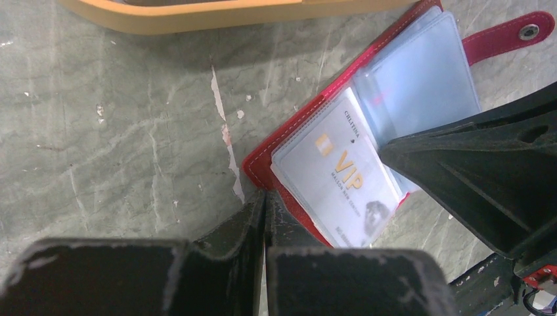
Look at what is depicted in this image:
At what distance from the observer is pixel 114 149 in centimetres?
11.8

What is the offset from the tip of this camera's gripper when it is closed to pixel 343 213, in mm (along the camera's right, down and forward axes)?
(45, 15, 20)

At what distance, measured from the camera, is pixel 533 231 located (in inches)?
4.70

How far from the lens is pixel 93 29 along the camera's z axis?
106mm

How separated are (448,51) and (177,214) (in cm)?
17.5

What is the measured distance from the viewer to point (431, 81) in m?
0.166

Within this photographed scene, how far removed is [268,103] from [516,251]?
135 mm

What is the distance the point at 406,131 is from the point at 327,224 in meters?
0.073

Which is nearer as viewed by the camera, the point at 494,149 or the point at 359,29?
the point at 494,149

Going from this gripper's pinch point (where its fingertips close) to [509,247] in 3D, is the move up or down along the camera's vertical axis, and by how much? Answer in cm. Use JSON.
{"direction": "down", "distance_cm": 2.4}

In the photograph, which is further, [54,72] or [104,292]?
[54,72]

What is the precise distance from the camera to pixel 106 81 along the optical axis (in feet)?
0.366

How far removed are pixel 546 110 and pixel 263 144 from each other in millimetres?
121

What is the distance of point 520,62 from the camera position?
23.2 cm

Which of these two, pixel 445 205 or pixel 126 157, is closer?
pixel 126 157

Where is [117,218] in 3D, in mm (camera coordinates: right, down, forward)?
(-71, 26, 124)

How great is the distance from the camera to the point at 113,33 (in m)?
0.109

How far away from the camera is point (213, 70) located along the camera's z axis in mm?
128

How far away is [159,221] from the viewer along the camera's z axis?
0.435ft

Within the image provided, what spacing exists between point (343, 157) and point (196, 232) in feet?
0.293

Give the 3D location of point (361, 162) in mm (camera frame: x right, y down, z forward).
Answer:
(50, 2, 168)

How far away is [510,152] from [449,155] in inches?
0.98

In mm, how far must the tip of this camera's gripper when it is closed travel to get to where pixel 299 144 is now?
31

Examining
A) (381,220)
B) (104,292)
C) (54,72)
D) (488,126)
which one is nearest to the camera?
(104,292)

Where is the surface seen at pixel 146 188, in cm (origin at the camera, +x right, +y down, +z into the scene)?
(-5.9, 1.3, 12.7)

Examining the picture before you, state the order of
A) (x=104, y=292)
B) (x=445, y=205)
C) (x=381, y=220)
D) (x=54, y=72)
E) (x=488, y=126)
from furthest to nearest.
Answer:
(x=381, y=220) > (x=445, y=205) > (x=488, y=126) > (x=54, y=72) > (x=104, y=292)

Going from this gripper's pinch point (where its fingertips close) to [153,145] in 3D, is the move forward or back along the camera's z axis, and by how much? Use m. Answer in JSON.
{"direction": "back", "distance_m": 0.025}
